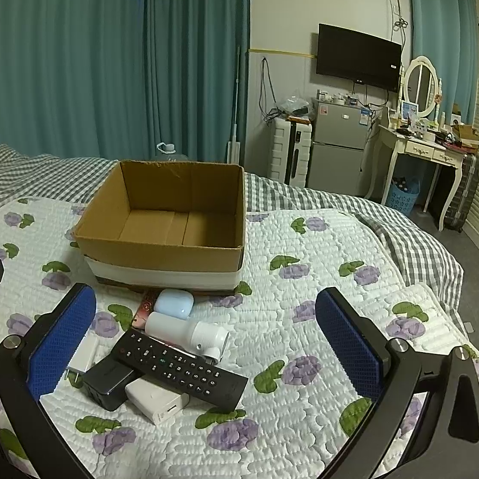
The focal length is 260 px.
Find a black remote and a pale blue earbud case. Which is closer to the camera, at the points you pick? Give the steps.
Black remote: pixel (181, 368), depth ≈ 23.5 cm
Pale blue earbud case: pixel (174, 303), depth ≈ 32.8 cm
Depths: 23.5 < 32.8
Answer: black remote
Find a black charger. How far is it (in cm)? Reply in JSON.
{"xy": [106, 383], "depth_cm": 21.6}
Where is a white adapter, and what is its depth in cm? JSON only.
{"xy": [156, 398], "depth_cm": 21.3}
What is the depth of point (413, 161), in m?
1.706
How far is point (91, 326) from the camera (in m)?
0.305
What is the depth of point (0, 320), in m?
0.259
